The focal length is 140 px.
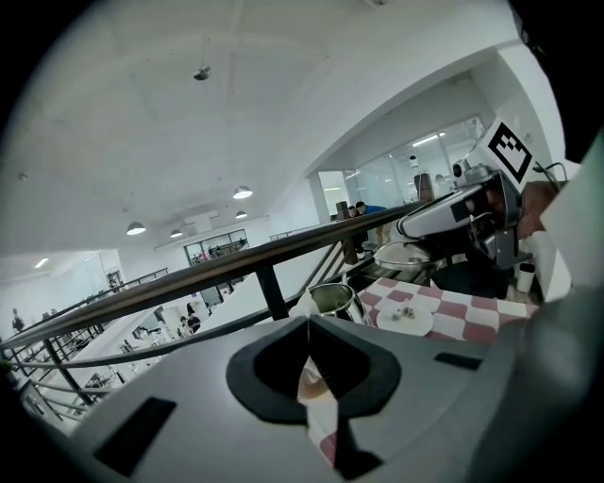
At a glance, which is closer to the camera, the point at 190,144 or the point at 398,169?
the point at 190,144

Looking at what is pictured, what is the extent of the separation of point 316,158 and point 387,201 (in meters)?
2.41

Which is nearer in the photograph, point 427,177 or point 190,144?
point 427,177

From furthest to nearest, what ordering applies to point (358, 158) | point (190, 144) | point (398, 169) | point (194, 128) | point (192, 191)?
1. point (192, 191)
2. point (358, 158)
3. point (398, 169)
4. point (190, 144)
5. point (194, 128)

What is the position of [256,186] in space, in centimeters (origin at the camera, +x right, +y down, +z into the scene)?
(-170.8, -205.9, 473.0)

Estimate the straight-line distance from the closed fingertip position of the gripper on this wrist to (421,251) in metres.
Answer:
0.15

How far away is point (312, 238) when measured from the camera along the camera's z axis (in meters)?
0.53

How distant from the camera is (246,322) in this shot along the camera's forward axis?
44.4 centimetres

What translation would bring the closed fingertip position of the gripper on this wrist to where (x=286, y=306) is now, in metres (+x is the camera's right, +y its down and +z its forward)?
(-0.074, 0.177, 0.391)

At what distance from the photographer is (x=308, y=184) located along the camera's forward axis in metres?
3.33

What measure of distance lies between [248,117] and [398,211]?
3158 mm

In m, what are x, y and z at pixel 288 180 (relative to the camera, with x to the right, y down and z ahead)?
(-0.421, -1.680, 3.572)

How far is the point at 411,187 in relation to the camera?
2.86 meters

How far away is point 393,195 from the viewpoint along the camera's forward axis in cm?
335.0

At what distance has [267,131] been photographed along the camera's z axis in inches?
105.19

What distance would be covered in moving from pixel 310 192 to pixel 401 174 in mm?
2360

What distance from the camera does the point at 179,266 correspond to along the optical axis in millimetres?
4924

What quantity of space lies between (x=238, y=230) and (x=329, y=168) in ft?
15.65

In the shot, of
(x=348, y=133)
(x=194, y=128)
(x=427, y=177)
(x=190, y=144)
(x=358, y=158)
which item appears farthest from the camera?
(x=358, y=158)

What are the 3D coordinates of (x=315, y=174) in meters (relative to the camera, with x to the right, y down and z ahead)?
(0.290, -1.779, 3.395)

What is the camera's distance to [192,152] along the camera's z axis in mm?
2438

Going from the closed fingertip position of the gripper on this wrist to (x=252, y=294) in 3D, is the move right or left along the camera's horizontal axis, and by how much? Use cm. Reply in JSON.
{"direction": "left", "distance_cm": 69.5}

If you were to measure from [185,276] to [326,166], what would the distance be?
12.705 ft

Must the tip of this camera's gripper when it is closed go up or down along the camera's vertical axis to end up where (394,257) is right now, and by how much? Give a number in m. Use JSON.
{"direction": "up", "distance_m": 0.037}

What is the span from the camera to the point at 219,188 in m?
4.25

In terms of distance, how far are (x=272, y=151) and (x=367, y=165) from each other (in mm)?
2694

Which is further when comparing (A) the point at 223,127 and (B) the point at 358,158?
(B) the point at 358,158
